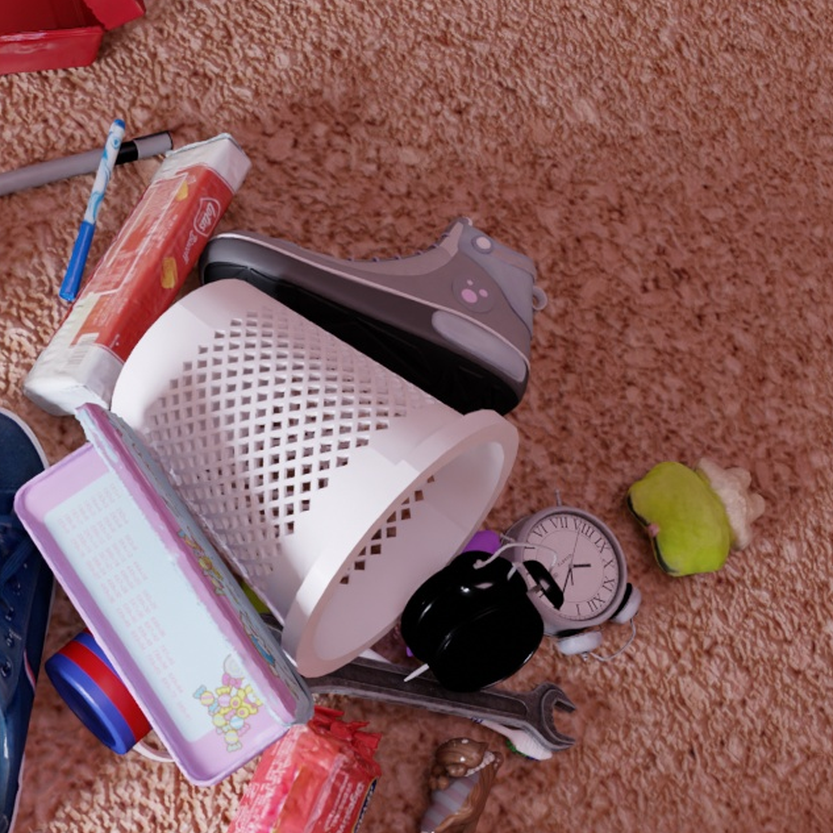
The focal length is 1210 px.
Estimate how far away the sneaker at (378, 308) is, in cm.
89.5
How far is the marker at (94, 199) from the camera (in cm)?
86.3
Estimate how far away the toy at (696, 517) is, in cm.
93.6
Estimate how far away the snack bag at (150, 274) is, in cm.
83.6
